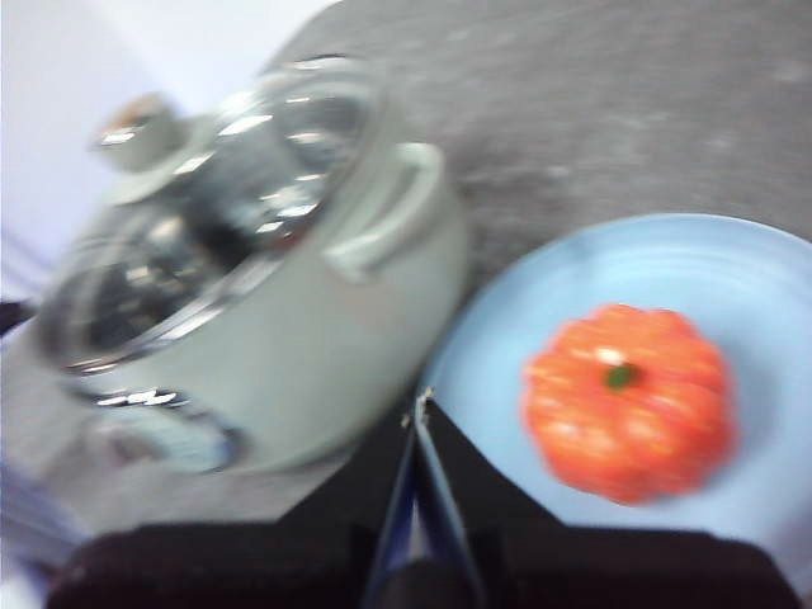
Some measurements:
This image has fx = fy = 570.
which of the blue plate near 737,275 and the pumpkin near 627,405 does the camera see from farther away The blue plate, I'd say.
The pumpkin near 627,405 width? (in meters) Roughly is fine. Best guess: 0.08 m.
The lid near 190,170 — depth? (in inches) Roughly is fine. Close to 12 in.
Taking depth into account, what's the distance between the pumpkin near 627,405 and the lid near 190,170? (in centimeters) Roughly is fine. Just about 24 cm.
